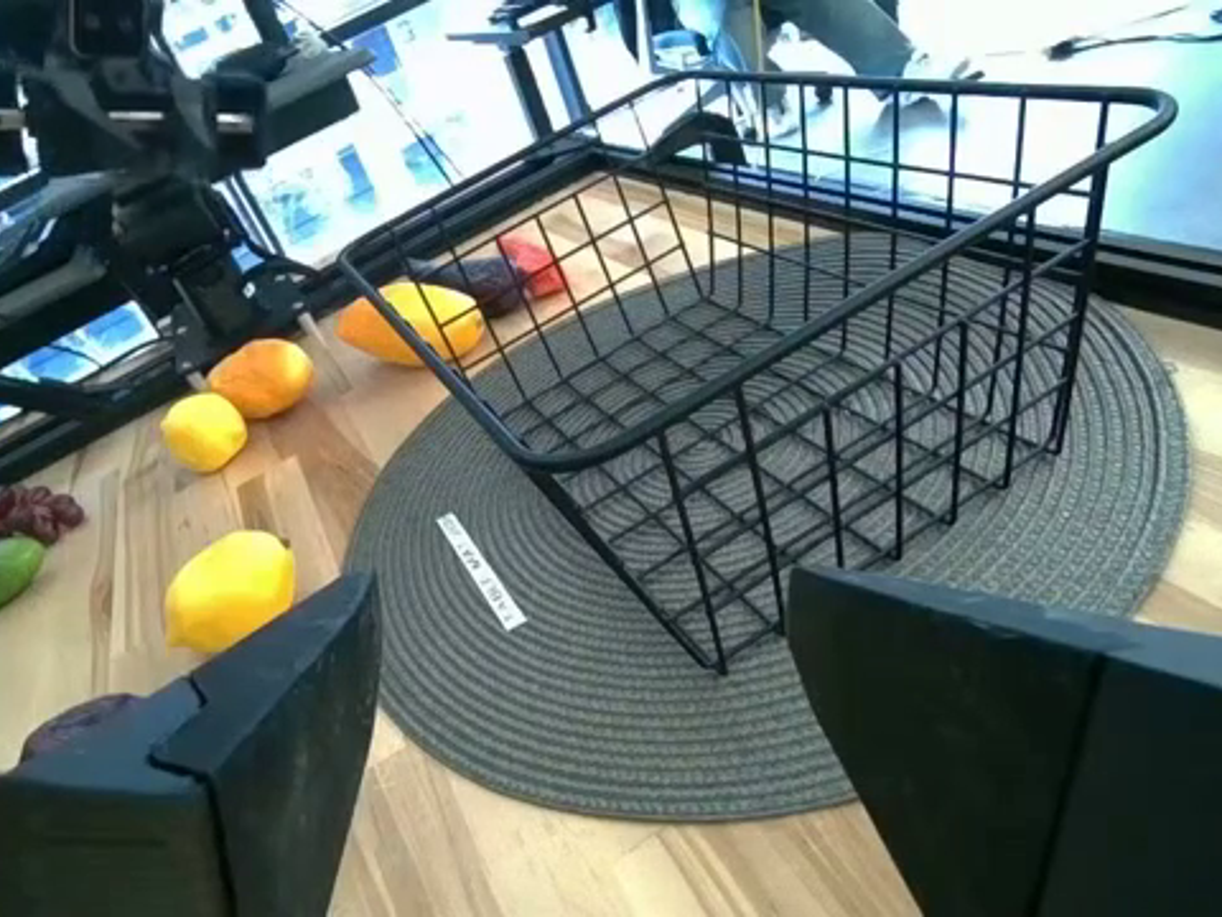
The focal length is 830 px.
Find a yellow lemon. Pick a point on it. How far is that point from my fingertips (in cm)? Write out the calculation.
Where the fingertips would meet: at (592, 602), depth ≈ 10.9 cm
Yellow lemon: at (232, 584), depth ≈ 38.7 cm
Forward = object depth - fingertip depth = 38.7 - 10.9 = 27.8 cm
Right of the fingertips ≈ -14.2 cm
Down from the fingertips ≈ 3.9 cm
Straight-line distance = sqrt(forward^2 + right^2 + down^2) = sqrt(27.8^2 + (-14.2)^2 + 3.9^2) = 31.5 cm
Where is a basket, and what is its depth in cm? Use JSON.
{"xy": [765, 253], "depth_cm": 53.2}
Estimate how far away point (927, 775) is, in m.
0.078
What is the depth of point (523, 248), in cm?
63.3
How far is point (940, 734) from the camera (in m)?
0.076
